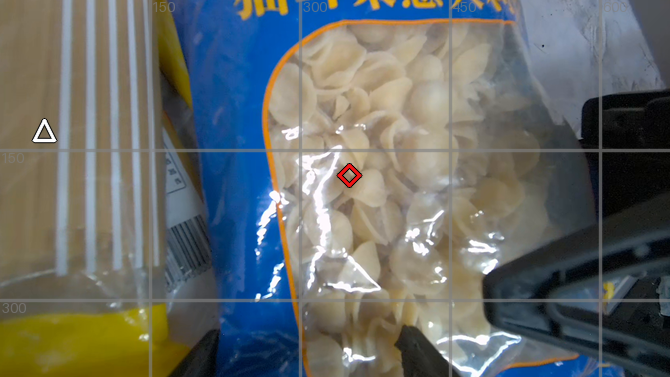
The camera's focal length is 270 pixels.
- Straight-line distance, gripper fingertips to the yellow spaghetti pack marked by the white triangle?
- 10.3 centimetres
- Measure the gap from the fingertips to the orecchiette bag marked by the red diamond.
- 5.9 centimetres
